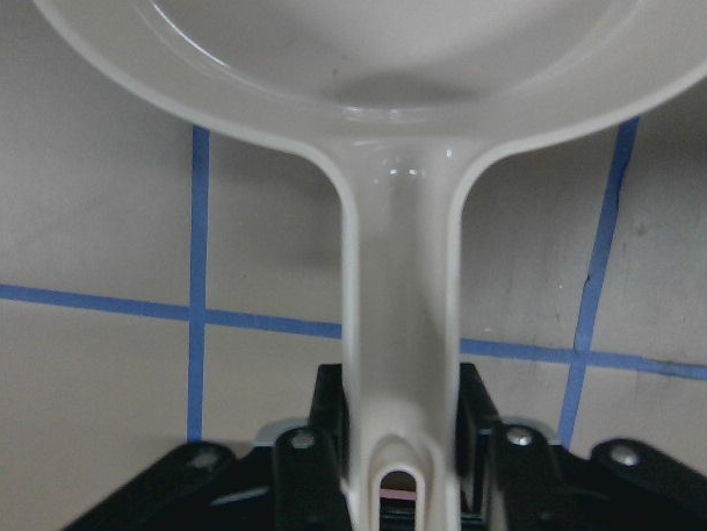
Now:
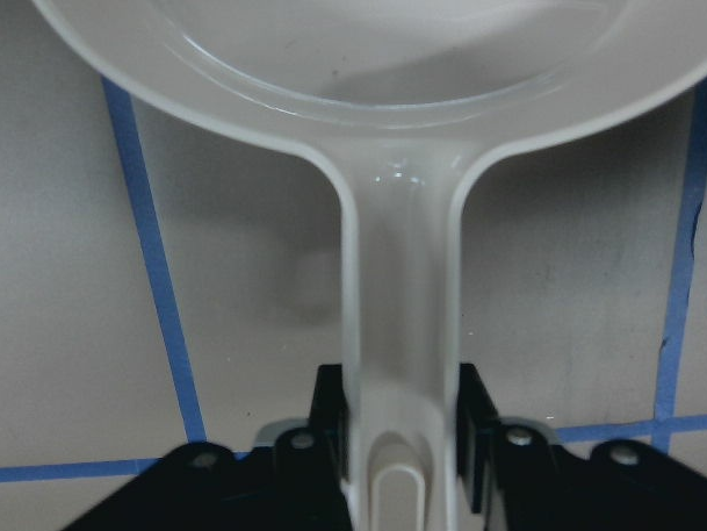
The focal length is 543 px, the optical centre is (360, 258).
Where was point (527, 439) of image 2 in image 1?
on the gripper
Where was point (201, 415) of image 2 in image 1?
[202, 275]
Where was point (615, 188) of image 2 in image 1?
hidden
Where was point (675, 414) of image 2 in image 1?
[591, 347]
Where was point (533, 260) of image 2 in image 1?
[491, 187]
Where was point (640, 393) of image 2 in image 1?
[564, 321]
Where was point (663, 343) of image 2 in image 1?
[587, 278]
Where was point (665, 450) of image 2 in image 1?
[581, 380]
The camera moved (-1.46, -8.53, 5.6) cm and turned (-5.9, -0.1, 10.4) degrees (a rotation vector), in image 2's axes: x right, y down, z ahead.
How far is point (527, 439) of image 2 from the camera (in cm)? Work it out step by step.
Match in image 1: it moves with the camera, so can't triangulate
Depth by eye ~ 10.9 cm
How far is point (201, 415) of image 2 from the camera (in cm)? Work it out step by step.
Match in image 1: (202, 275)
Lens distortion: small
Without the rotation = (202, 275) rotated by (5.9, 0.1, -10.4) degrees = (204, 248)
Shift in y = 248 - 415 = -167 px
Pixels from centre = 248 - 258 = -10 px
Depth = (focal length * move down - pixels from centre * move ahead) / shift = (543 * (-8.53) - (-10) * 5.6) / (-167) = (-4631.79 - (-56)) / (-167) = -4575.79 / (-167) = 27.4 cm
